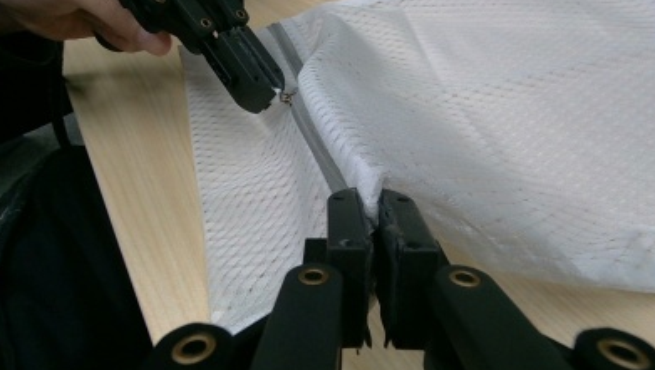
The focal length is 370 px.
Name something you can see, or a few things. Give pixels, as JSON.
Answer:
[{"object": "zipper", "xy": [312, 133]}]

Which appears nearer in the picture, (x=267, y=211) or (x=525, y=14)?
(x=267, y=211)

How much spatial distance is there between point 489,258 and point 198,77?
0.241 meters

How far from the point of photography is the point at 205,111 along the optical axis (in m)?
0.256

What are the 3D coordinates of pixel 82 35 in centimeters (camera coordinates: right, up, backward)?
(-15.8, 9.6, -23.7)

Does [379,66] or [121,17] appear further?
[379,66]

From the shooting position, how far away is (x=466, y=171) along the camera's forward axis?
181 millimetres

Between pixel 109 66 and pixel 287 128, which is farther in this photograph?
pixel 109 66

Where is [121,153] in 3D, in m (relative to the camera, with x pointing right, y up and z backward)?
(-0.137, 0.021, -0.242)

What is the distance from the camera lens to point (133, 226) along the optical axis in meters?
0.202

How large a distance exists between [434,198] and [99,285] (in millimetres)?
260

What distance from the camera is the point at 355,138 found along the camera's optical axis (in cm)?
14.7

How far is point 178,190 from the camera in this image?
21.4 cm

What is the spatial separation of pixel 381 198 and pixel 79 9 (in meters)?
0.222

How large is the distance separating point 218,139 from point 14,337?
0.194 meters

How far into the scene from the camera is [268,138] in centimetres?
22.8

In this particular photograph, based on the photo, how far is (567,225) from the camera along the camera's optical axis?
16.0cm

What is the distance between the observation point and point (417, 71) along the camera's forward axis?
0.805 ft
